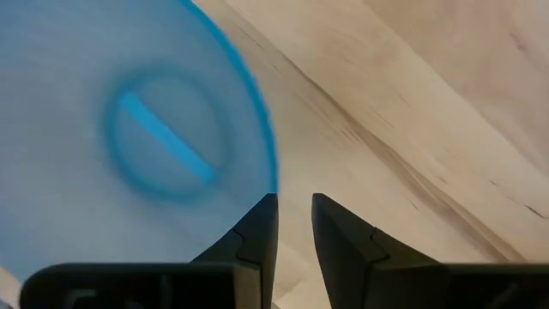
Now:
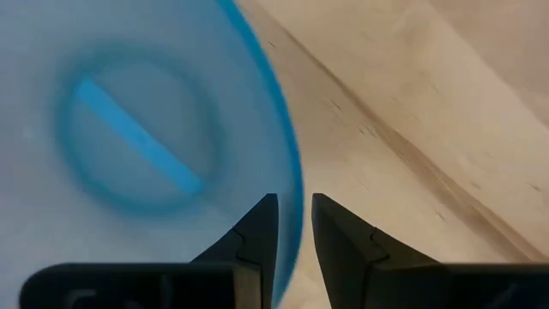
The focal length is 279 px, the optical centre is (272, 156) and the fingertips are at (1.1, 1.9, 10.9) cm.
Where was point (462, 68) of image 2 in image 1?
[425, 84]
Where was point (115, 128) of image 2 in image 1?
[147, 129]
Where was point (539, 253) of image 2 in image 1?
[503, 242]
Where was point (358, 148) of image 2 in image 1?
[343, 147]
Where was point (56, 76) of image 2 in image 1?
[103, 89]
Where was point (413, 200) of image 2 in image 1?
[392, 193]
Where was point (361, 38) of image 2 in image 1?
[343, 60]
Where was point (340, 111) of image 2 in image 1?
[327, 117]
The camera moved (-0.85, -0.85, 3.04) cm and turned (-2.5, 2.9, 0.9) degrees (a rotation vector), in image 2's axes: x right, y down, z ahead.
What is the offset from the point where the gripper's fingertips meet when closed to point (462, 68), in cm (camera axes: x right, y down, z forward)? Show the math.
Match in image 1: (425, 84)
Lens distortion: small
Corrected for the turn = (425, 84) rotated by (2.5, -2.9, -0.9) degrees = (408, 71)
Disparity in x = 408 − 462 = -54 px
Pixels from centre = 408 − 272 = 136 px
Depth = (focal length × move right − pixels from centre × move ahead) ÷ disparity = (279 × (-0.85) − 136 × 3.04) ÷ (-54) = (-237.15 − 413.44) ÷ (-54) = -650.59 ÷ (-54) = 12.0 cm
Right of the camera = (x − centre x) × depth ÷ focal length = (462 − 272) × 12.0 ÷ 279 = 8.2 cm
Down from the camera = (y − centre y) × depth ÷ focal length = (68 − 156) × 12.0 ÷ 279 = -3.8 cm
From the fingertips = (right, down, depth) − fingertips = (8.2, -3.8, 12.0) − (1.1, 1.9, 10.9) = (7.1, -5.7, 1.1) cm
Is that point where the fingertips would close? no
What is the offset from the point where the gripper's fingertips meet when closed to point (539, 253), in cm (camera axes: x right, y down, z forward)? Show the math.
Match in image 1: (503, 242)
Lens distortion: small
Corrected for the turn = (503, 242) rotated by (2.5, -2.9, -0.9) degrees = (479, 222)
Disparity in x = 479 − 539 = -60 px
Pixels from centre = 479 − 272 = 207 px
Depth = (focal length × move right − pixels from centre × move ahead) ÷ disparity = (279 × (-0.85) − 207 × 3.04) ÷ (-60) = (-237.15 − 629.28) ÷ (-60) = -866.43 ÷ (-60) = 14.4 cm
Right of the camera ≈ 14.0 cm
Down from the camera ≈ 5.1 cm
From the fingertips = (right, down, depth) − fingertips = (14.0, 5.1, 14.4) − (1.1, 1.9, 10.9) = (12.9, 3.2, 3.5) cm
Is that point where the fingertips would close? no
